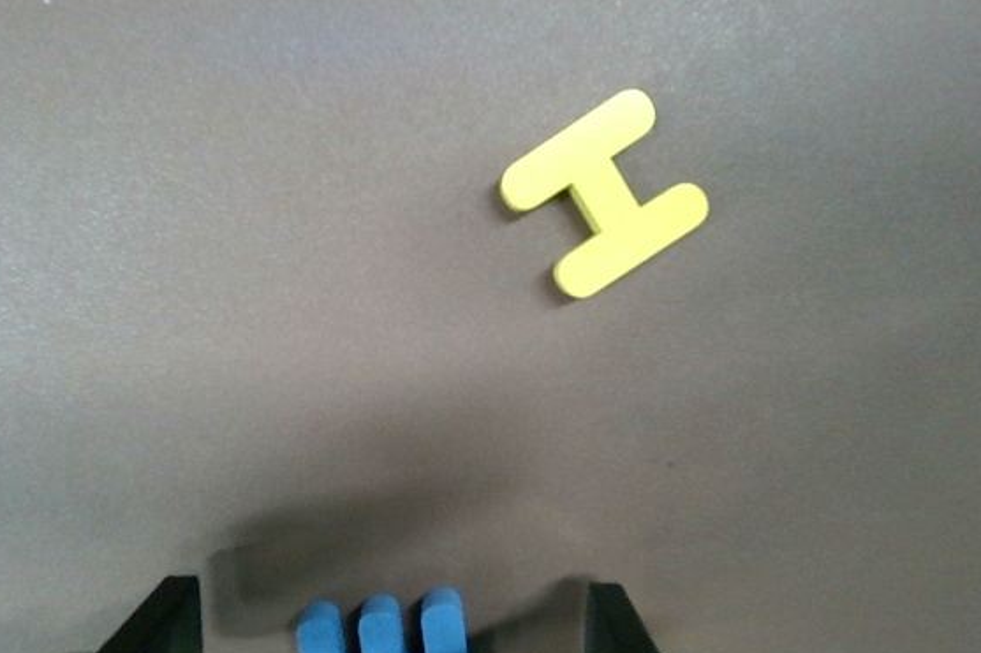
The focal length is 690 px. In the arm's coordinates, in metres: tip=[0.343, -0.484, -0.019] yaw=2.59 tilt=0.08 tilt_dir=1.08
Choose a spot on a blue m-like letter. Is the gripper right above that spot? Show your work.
Blue m-like letter: pixel (384, 652)
Where the gripper would land: (394, 617)
Offset right in the picture ≈ -0.001 m
Offset up in the picture ≈ 0.002 m
Picture right, in the arm's axes = (cos(yaw), sin(yaw)) = (cos(2.59), sin(2.59)) = (-0.852, 0.524)
Picture up, in the arm's axes = (-sin(yaw), cos(yaw)) = (-0.524, -0.852)
Move = offset right × picture right + offset up × picture up = -0.001 × (-0.852, 0.524) + 0.002 × (-0.524, -0.852) = (0.000, -0.002) m
Goal = tip + move = (0.343, -0.484) + (0.000, -0.002) = (0.343, -0.486) m
Length of the move = √(0.000² + (-0.002)²) = 0.002 m
Lined up (within 0.02 m)? 0.002 < 0.02, so yes
